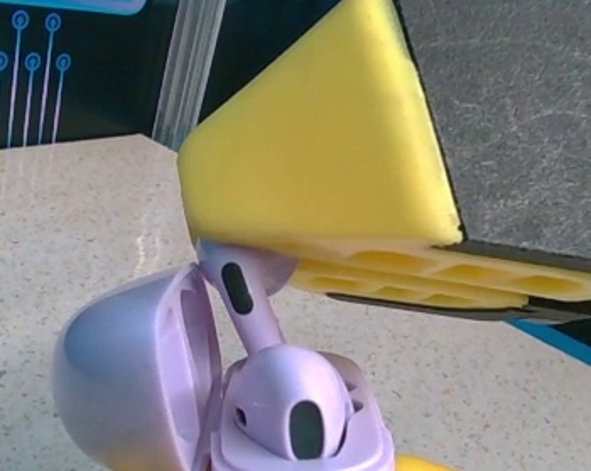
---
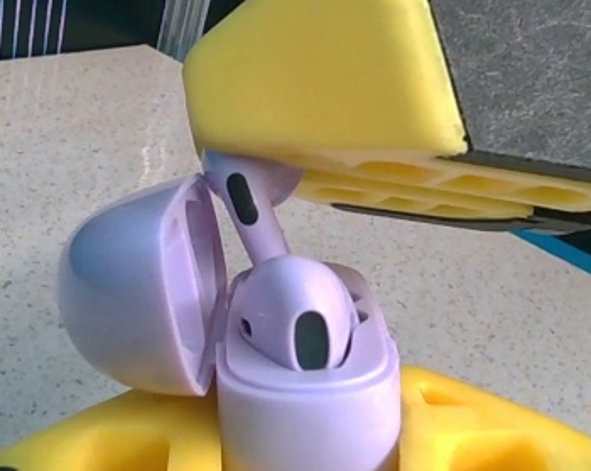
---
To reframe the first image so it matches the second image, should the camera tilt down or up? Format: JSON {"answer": "down"}
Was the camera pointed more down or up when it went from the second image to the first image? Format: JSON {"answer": "up"}
